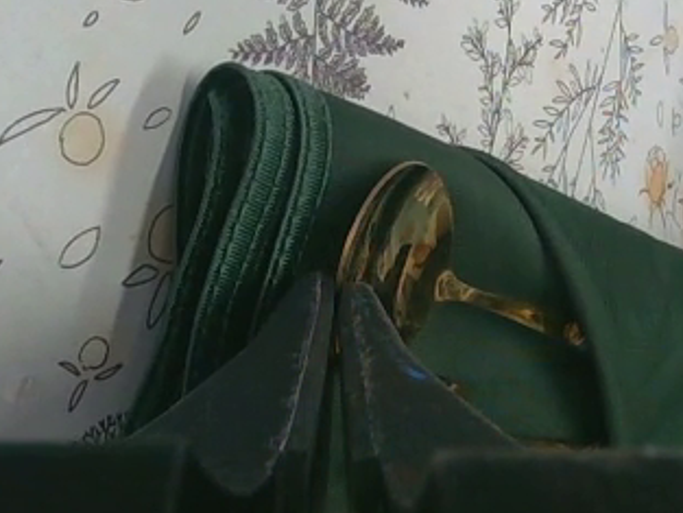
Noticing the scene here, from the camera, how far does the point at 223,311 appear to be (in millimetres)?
137

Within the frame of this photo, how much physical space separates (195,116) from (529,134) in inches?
4.39

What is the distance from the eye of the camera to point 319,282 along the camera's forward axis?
140mm

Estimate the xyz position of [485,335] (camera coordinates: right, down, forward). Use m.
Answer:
(0.033, 0.018, 0.198)

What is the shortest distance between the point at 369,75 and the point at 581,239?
2.83 inches

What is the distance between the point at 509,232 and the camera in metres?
0.191

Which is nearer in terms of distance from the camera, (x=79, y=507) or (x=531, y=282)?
(x=79, y=507)

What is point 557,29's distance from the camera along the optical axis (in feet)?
0.765

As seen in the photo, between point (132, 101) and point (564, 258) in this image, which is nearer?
point (132, 101)

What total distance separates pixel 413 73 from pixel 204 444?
13.0 centimetres

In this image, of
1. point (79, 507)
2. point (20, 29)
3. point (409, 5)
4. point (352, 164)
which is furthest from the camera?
point (409, 5)

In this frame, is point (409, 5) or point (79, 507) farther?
point (409, 5)

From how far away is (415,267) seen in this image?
0.552ft

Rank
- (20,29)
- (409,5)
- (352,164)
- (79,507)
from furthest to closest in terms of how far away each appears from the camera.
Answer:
(409,5), (352,164), (20,29), (79,507)

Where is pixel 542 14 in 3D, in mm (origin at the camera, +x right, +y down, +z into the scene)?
(54, -65, 227)

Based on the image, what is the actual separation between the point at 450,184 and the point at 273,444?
0.106 m

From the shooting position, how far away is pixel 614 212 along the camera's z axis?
26.8cm

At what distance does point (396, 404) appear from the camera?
0.299 feet

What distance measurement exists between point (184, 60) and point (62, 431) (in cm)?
6.6

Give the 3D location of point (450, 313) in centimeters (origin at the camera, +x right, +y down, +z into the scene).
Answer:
(2.4, 1.2, 18.9)

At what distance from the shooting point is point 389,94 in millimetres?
187

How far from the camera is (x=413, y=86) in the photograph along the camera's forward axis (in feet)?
0.632

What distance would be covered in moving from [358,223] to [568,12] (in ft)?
0.389
